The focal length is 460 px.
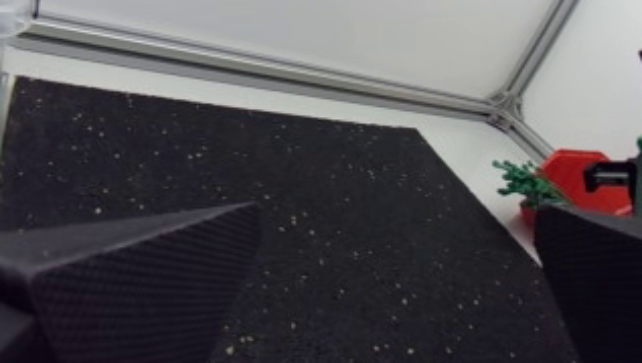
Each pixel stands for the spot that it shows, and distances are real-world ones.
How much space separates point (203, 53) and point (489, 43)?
1.957 feet

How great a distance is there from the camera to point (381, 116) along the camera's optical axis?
0.782 meters

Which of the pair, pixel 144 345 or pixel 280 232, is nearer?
pixel 144 345

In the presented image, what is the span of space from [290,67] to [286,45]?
1.54 inches

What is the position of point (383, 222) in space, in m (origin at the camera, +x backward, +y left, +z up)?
(-0.515, -0.069, -0.046)

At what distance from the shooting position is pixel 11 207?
0.304 meters

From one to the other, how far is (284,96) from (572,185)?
1.732 feet

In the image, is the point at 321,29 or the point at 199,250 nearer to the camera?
the point at 199,250

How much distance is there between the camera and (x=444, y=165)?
0.694 metres

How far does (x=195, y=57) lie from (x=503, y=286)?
486mm

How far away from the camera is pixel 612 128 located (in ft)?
2.652

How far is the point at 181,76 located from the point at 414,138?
37.2cm

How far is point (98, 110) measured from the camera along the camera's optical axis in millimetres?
443

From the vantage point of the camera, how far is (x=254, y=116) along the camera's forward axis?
1.880ft

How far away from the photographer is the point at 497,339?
42.1cm

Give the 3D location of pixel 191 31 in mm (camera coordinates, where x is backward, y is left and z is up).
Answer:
(-609, 189, 203)

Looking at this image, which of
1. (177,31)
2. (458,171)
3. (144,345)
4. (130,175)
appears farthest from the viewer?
(458,171)

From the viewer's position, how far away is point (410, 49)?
0.801m

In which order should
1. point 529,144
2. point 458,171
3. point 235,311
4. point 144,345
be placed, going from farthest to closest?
point 529,144 → point 458,171 → point 235,311 → point 144,345

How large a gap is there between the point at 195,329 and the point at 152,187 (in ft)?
1.123

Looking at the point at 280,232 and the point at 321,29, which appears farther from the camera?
the point at 321,29

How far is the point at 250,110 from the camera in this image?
0.580 m

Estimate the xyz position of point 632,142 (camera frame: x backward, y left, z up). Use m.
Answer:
(-0.771, -0.623, 0.054)
